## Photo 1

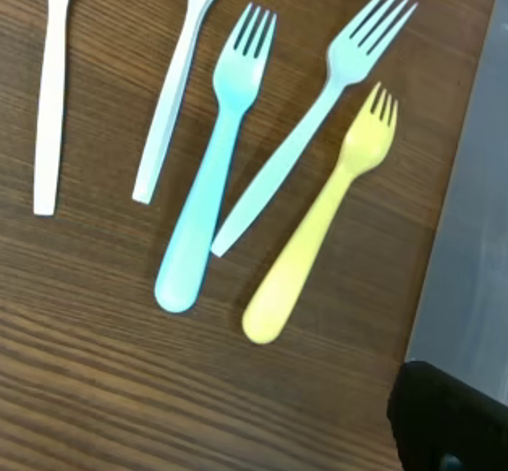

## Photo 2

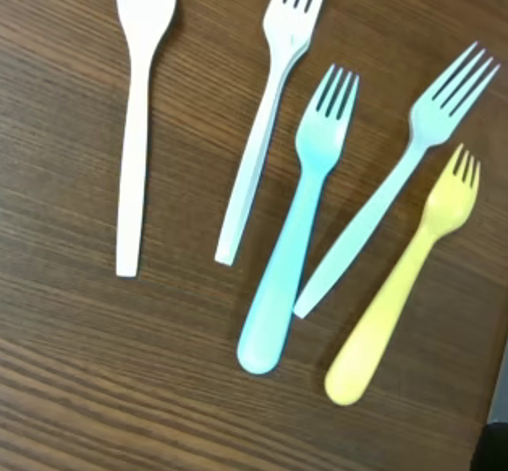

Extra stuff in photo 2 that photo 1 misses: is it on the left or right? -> Left
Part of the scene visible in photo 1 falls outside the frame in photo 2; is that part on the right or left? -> Right
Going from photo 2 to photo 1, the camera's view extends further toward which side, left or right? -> Right
